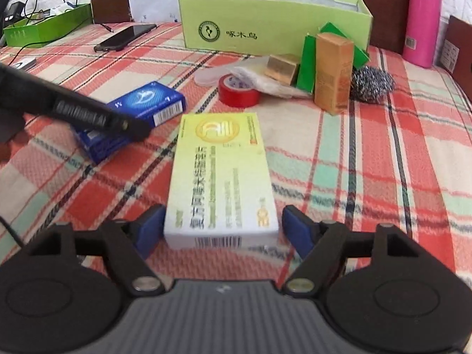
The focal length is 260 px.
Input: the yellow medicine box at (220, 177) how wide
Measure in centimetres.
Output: 6.5
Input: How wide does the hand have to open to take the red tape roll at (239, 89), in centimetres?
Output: 2.9
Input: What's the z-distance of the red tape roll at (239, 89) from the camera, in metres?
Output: 0.261
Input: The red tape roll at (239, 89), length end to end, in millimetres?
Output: 43
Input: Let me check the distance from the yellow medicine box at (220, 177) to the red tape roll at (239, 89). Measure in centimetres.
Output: 12.1
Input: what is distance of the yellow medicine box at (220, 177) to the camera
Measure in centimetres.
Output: 17.0
